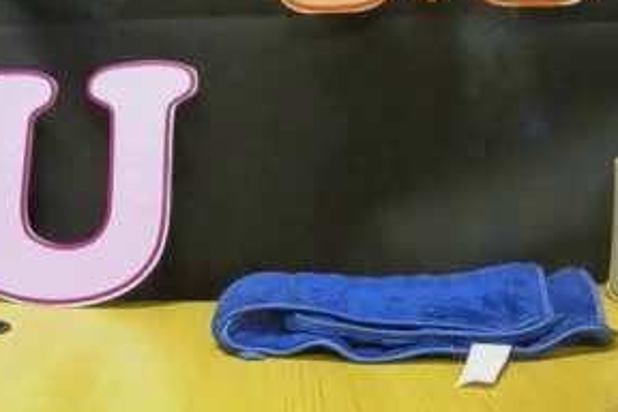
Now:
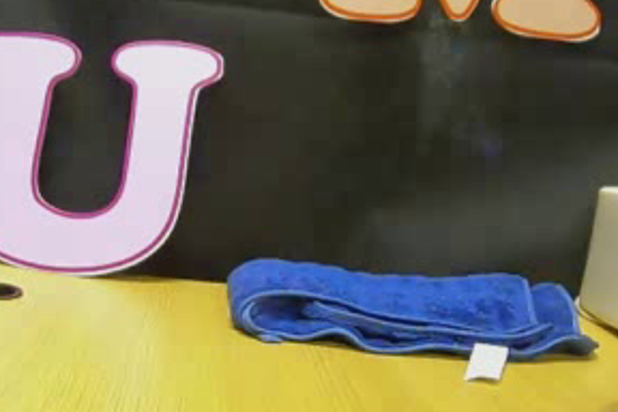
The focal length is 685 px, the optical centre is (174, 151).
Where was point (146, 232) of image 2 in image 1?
[137, 257]
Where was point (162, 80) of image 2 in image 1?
[137, 101]
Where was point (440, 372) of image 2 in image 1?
[432, 378]
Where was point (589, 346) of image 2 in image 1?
[609, 335]
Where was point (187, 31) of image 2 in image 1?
[158, 48]
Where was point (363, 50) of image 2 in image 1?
[342, 43]
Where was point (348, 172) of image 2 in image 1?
[343, 173]
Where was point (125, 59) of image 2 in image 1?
[100, 84]
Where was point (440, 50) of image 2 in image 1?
[422, 33]
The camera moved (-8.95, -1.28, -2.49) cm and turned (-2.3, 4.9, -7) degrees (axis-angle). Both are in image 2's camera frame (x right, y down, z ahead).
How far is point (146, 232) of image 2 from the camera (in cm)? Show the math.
Match in image 1: (137, 257)
Lens distortion: too large to triangulate
Estimated depth ≈ 82.6 cm
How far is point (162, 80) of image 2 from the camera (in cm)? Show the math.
Match in image 1: (137, 101)
Lens distortion: too large to triangulate
Estimated depth ≈ 86.8 cm
